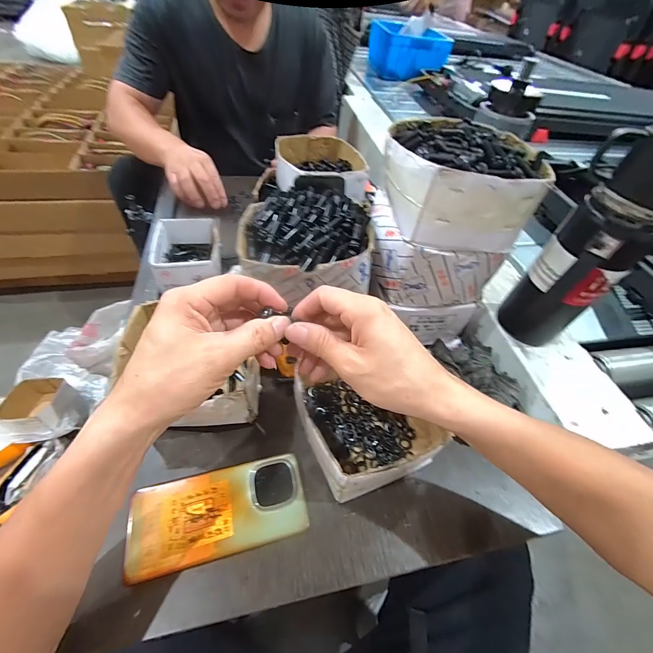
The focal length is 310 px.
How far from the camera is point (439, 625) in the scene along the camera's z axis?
1.380ft

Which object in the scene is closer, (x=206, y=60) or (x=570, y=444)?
(x=570, y=444)

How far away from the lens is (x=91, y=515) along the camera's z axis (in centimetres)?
19.9

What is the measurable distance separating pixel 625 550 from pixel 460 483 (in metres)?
0.157

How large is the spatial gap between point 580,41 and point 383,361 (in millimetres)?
2549

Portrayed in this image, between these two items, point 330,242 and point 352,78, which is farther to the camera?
point 352,78

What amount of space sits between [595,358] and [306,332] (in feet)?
1.315

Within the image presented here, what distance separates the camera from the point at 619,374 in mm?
387

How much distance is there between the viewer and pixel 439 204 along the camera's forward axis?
29.7 centimetres

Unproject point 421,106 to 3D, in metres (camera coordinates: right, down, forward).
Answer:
(0.311, -0.723, 1.021)

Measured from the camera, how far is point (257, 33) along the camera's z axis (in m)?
0.731

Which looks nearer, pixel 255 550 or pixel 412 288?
pixel 255 550

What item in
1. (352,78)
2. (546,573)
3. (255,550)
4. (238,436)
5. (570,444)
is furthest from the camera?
(352,78)

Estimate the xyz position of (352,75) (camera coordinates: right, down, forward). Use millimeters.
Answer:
(96, -929, 1150)

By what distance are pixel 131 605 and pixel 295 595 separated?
136mm

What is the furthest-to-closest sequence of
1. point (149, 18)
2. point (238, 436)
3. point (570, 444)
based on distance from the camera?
point (149, 18), point (238, 436), point (570, 444)

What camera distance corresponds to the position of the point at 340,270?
12.58 inches

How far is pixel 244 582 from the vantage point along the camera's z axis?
273 mm

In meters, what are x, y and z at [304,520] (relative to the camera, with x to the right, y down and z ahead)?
(-0.021, 0.191, 0.307)

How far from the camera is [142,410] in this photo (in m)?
0.191

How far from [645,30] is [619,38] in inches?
3.46

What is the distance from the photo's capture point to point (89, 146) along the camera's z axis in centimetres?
106.5

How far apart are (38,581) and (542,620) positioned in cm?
111.9
